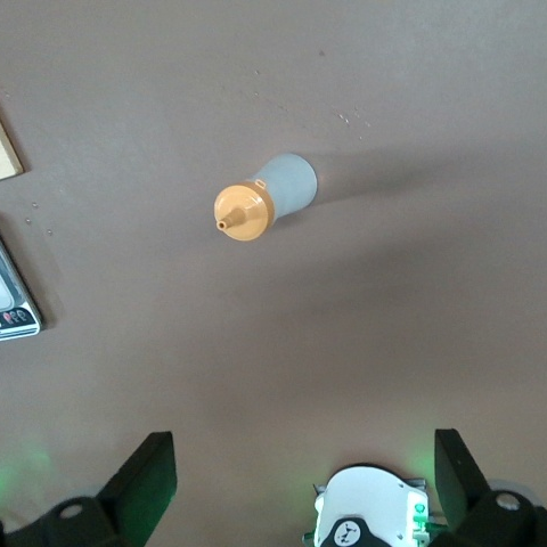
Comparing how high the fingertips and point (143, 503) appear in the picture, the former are higher.
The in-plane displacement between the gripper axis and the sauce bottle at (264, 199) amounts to 2.0 inches to the left and 3.9 inches up.
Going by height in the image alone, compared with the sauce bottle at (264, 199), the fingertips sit lower.
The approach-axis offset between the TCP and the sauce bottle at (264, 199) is 9.9 inches.
